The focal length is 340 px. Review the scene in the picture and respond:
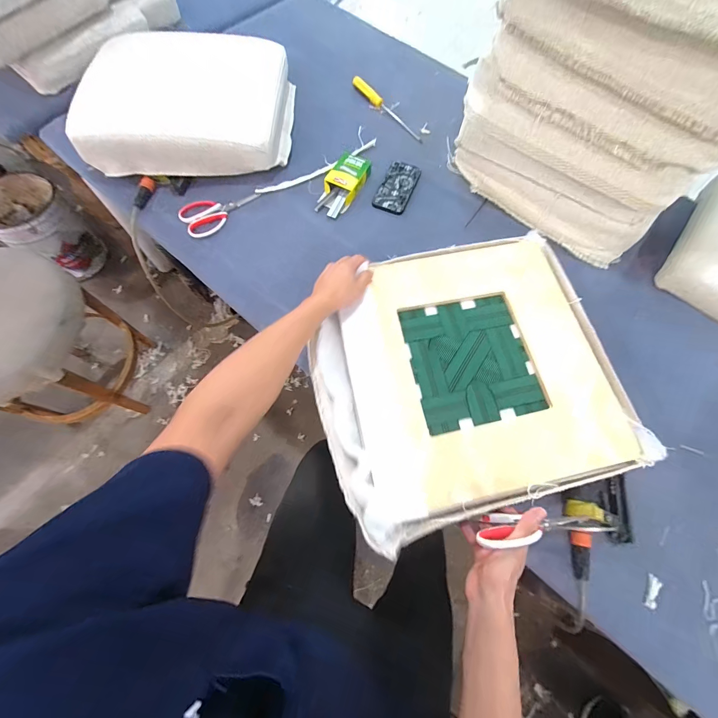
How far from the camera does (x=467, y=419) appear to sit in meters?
0.551

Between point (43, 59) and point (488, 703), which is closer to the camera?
point (488, 703)

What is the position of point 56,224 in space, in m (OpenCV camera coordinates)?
(-1.243, -0.553, 1.384)

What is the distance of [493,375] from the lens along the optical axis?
58.1 centimetres

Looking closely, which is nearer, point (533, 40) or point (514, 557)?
point (514, 557)

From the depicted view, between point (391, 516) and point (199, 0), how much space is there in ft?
5.166

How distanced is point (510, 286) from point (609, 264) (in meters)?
0.349

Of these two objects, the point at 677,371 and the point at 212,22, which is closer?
the point at 677,371

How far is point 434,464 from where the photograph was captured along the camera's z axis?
1.707 feet

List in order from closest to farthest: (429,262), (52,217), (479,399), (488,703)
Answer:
(488,703) < (479,399) < (429,262) < (52,217)

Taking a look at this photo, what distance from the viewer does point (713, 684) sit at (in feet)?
1.694

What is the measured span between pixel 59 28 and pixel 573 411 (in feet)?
4.747

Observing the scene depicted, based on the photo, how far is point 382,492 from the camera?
1.610 ft

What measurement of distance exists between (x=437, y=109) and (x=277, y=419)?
1.167 meters

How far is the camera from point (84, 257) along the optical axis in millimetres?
1551

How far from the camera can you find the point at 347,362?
1.871ft

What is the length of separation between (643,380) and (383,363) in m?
0.538

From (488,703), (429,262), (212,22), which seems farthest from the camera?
(212,22)

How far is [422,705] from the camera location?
492 millimetres

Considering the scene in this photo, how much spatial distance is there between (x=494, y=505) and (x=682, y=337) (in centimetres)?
58.9

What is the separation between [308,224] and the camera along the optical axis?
77.5cm

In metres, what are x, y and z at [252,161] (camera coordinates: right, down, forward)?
(-0.252, -0.470, 0.799)

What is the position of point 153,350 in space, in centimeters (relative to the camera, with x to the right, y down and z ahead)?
(-88.7, -3.8, 145.6)
